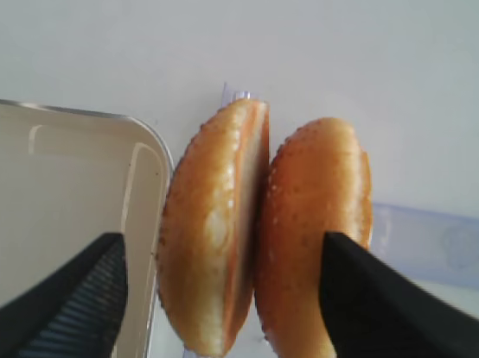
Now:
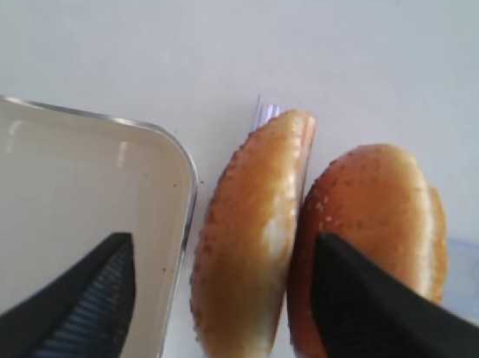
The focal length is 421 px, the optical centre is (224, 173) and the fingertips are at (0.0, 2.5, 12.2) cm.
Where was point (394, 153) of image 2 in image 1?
[332, 123]
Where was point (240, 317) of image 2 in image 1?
[193, 297]
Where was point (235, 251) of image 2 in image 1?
[183, 242]
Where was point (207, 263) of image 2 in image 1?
[163, 253]
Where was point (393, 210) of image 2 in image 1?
[324, 173]
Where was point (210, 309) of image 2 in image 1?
[169, 293]
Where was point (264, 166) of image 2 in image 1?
[206, 160]
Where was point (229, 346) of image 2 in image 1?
[188, 324]
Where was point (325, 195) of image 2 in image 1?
[274, 167]
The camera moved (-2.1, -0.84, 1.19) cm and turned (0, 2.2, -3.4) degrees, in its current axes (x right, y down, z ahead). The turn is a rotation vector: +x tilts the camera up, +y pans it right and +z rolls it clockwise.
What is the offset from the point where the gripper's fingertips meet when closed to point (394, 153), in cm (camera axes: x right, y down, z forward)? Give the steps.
In image 1: (332, 123)
Lens distortion: small
With the camera's turn undone = (332, 123) rotated by (0, -2.2, 3.4) degrees = (318, 129)
Disparity in x = 318 - 394 = -76 px
Pixels from centre = 318 - 224 = 94 px
Depth = (focal length * move right - pixels from centre * move ahead) / disparity = (421 * (-2.1) - 94 * 1.19) / (-76) = (-884.1 - 111.86) / (-76) = -995.96 / (-76) = 13.1 cm
Right of the camera = (x - centre x) * depth / focal length = (394 - 224) * 13.1 / 421 = 5.3 cm
Down from the camera = (y - centre y) * depth / focal length = (153 - 173) * 13.1 / 421 = -0.6 cm
Offset = (right, down, depth) - fingertips = (5.3, -0.6, 13.1) - (0.0, 2.5, 12.2) = (5.3, -3.1, 0.9) cm
Is that point where the fingertips would close? no
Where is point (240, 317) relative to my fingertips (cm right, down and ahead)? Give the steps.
In image 1: (193, 297)
Lens distortion: small
With the camera's turn undone = (193, 297) rotated by (0, -2.2, 3.4) degrees = (169, 295)
Disparity in x = 169 - 240 = -71 px
Pixels from centre = 169 - 224 = -55 px
Depth = (focal length * move right - pixels from centre * move ahead) / disparity = (421 * (-2.1) - (-55) * 1.19) / (-71) = (-884.1 - (-65.45)) / (-71) = -818.65 / (-71) = 11.5 cm
Right of the camera = (x - centre x) * depth / focal length = (240 - 224) * 11.5 / 421 = 0.4 cm
Down from the camera = (y - centre y) * depth / focal length = (317 - 173) * 11.5 / 421 = 3.9 cm
Offset = (right, down, depth) - fingertips = (0.4, 3.9, 11.5) - (0.0, 2.5, 12.2) = (0.4, 1.4, -0.7) cm
Is that point where the fingertips would close? maybe
